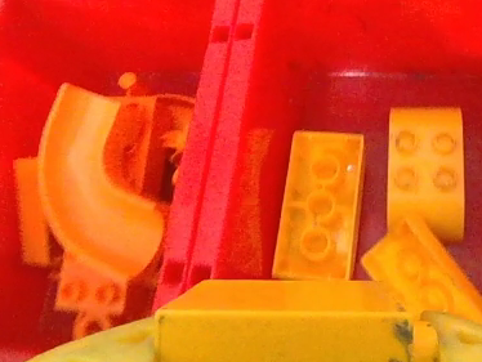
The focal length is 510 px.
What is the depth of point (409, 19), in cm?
20.8
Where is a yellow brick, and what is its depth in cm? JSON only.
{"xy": [317, 237], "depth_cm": 20.9}
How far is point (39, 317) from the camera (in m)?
0.24
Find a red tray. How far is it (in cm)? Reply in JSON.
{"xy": [85, 26], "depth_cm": 24.2}
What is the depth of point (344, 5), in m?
0.20
